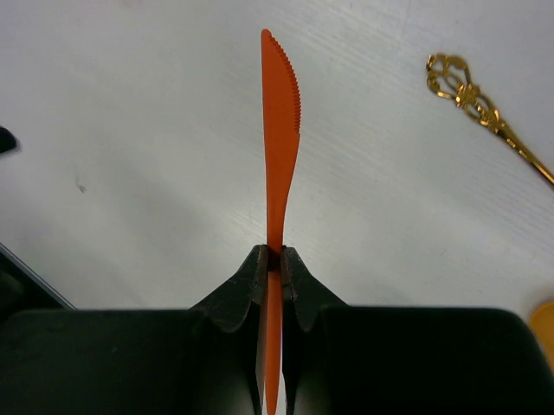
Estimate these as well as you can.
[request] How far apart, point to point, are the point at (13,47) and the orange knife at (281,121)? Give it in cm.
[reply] 39.5
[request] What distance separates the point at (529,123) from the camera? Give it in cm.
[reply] 21.1
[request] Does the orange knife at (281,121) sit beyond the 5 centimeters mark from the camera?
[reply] Yes
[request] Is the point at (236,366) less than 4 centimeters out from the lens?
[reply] No
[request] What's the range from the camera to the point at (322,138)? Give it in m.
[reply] 0.258
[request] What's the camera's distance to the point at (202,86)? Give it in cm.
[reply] 28.7
